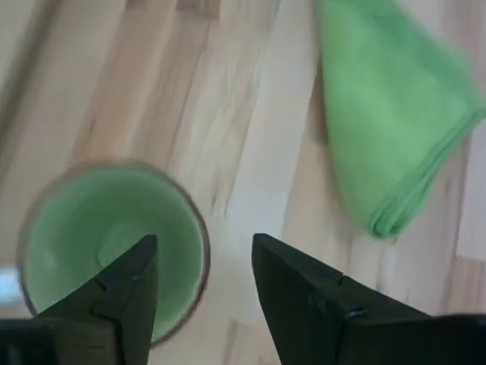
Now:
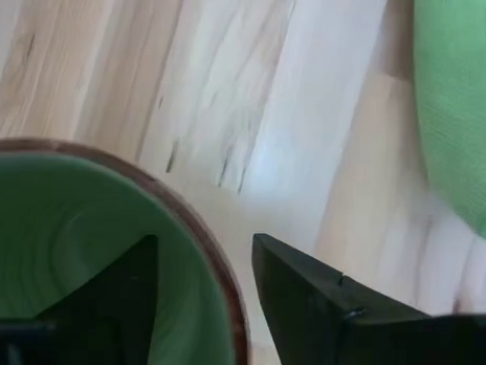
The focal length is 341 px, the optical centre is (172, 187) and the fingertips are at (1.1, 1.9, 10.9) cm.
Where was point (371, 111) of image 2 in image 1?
[305, 167]
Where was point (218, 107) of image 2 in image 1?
[209, 163]
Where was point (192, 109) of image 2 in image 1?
[193, 165]
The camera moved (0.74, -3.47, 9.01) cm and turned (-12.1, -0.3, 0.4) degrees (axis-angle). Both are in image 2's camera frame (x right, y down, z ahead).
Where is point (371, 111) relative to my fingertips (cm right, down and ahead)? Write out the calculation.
Match in image 1: (305, 167)
Lens distortion: small
With the camera's turn undone = (305, 167) rotated by (12.1, 0.3, -0.4) degrees = (312, 92)
Parallax in x = 312 - 371 = -59 px
Pixels from centre = 312 - 172 = 140 px
Depth = (focal length × move right - pixels from centre × move ahead) / parallax = (341 × 0.74 - 140 × 9.01) / (-59) = (252.34 - 1261.4) / (-59) = -1009.06 / (-59) = 17.1 cm
Right of the camera = (x - centre x) × depth / focal length = (371 - 172) × 17.1 / 341 = 10.0 cm
Down from the camera = (y - centre y) × depth / focal length = (111 - 187) × 17.1 / 341 = -3.8 cm
Offset = (right, down, depth) - fingertips = (10.0, -3.8, 17.1) - (1.1, 1.9, 10.9) = (8.9, -5.7, 6.2) cm
Would the fingertips close on that exact spot? no
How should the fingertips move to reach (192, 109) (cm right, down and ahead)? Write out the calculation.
Match in image 1: (193, 165)
Lens distortion: small
With the camera's turn undone = (193, 165) rotated by (12.1, 0.3, -0.4) degrees = (195, 90)
Parallax in y = 90 - 109 = -19 px
Pixels from centre = 90 - 187 = -97 px
Depth = (focal length × move down - pixels from centre × move ahead) / parallax = (341 × (-3.47) - (-97) × 9.01) / (-19) = (-1183.27 - (-873.97)) / (-19) = -309.3 / (-19) = 16.3 cm
Right of the camera = (x - centre x) × depth / focal length = (192 - 172) × 16.3 / 341 = 1.0 cm
Down from the camera = (y - centre y) × depth / focal length = (109 - 187) × 16.3 / 341 = -3.7 cm
Offset = (right, down, depth) - fingertips = (1.0, -3.7, 16.3) - (1.1, 1.9, 10.9) = (-0.1, -5.6, 5.4) cm
Would the fingertips close on that exact spot? no
